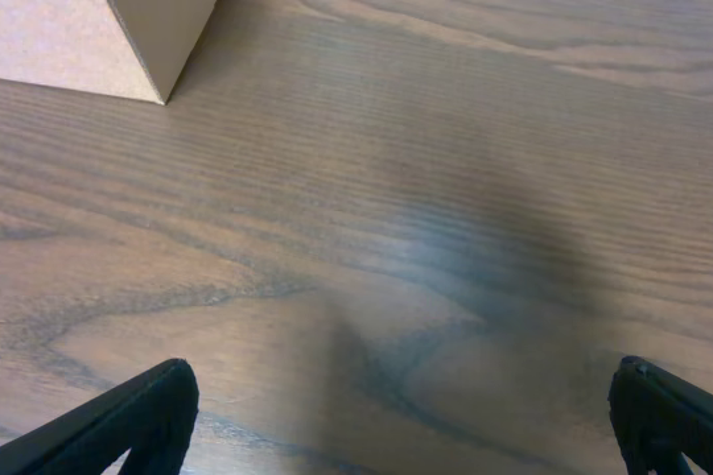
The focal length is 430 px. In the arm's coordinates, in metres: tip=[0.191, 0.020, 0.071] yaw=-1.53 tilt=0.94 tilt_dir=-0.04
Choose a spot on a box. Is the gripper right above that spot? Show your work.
Box: pixel (104, 46)
Going straight down, the gripper lands at: (377, 428)
Gap right in the image ~ -0.135 m
Gap up in the image ~ 0.160 m
Image right, in the arm's axes = (cos(yaw), sin(yaw)) = (cos(-1.53), sin(-1.53)) = (0.041, -0.999)
Image up, in the arm's axes = (-sin(yaw), cos(yaw)) = (0.999, 0.041)
Move = gap right * image right + gap up * image up = -0.135 * (0.041, -0.999) + 0.160 * (0.999, 0.041) = (0.154, 0.141) m
New position = tip + move = (0.191, 0.020) + (0.154, 0.141) = (0.345, 0.161) m
Length of the move = sqrt(0.154**2 + 0.141**2) = 0.209 m
Lined up (within 0.02 m)? 0.209 >= 0.02, so no
